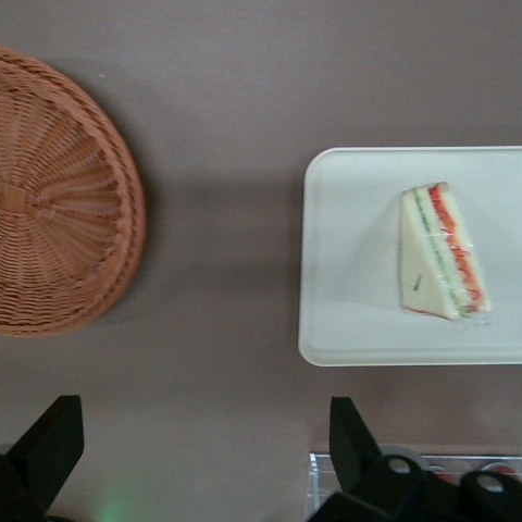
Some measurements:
State the gripper-frame displacement from the fingertips to the reddish-brown woven basket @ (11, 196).
a. right 24cm, then down 8cm, then forward 31cm
b. right 24cm, then up 8cm, then forward 31cm
c. left 24cm, then down 8cm, then forward 31cm
d. left 24cm, then up 8cm, then forward 31cm
d. left 24cm, then up 8cm, then forward 31cm
Which way is the sandwich, left or right of the gripper jaws?
a. left
b. right
b. right
What forward distance along the approach axis separates the fingertips from the cream tray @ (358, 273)?
a. 33cm
b. 61cm
a. 33cm
Compared with the jaws, is the cream tray on the left or the right?
a. left
b. right
b. right
What advance is still needed to bring the fingertips level with the sandwich?
a. 13cm
b. 6cm
c. 3cm
d. 26cm
d. 26cm
